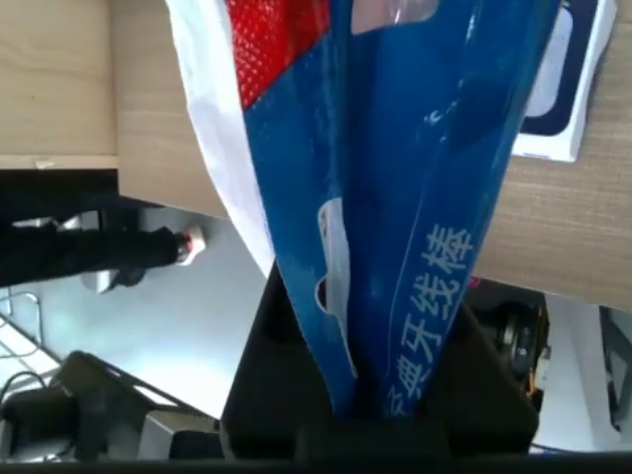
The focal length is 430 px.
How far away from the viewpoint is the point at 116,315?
2243mm

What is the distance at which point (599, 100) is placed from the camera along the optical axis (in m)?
0.308

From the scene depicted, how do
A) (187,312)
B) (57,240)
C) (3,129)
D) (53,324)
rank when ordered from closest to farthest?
(3,129) < (57,240) < (187,312) < (53,324)

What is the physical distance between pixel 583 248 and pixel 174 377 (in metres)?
1.986

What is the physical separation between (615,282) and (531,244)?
62 mm

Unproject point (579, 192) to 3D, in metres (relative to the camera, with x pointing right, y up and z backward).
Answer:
(0.197, 0.033, -0.321)

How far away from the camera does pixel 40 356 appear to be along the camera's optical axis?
278.8cm

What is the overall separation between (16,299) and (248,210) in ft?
11.098

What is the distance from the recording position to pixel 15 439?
0.496 m

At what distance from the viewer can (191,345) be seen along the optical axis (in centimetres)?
189.3

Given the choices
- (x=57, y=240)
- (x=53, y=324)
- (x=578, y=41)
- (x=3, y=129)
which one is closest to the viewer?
(x=578, y=41)

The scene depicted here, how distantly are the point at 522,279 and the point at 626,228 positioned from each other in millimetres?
80

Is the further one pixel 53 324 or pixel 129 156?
pixel 53 324

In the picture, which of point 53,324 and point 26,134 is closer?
point 26,134

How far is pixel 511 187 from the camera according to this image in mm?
349

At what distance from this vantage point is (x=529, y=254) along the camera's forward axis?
34.6cm

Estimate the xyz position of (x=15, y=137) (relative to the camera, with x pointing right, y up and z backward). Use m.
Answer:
(-0.424, 0.140, -0.594)

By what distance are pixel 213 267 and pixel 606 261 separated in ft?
5.189

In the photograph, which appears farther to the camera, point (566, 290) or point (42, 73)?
point (42, 73)

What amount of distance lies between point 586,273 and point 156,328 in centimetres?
201.6

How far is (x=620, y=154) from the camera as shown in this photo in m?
0.305

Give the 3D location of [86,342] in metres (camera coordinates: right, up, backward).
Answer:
(-1.334, -0.616, -2.467)

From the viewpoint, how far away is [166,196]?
2.020 ft
